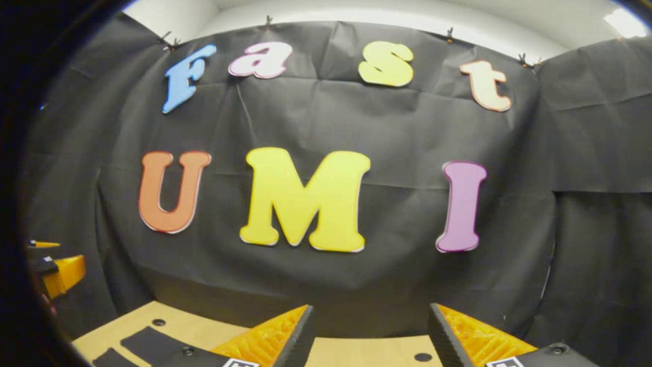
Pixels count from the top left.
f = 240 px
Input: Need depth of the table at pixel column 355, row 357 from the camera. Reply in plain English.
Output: I'd estimate 18.2 inches.
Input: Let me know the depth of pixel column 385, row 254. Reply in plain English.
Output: 25.0 inches, roughly.
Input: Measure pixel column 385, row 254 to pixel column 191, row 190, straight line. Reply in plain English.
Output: The distance is about 24.6 inches.
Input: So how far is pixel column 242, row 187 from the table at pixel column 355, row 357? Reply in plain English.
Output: They're about 24.4 inches apart.
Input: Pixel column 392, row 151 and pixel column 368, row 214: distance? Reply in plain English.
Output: The distance is about 8.9 inches.
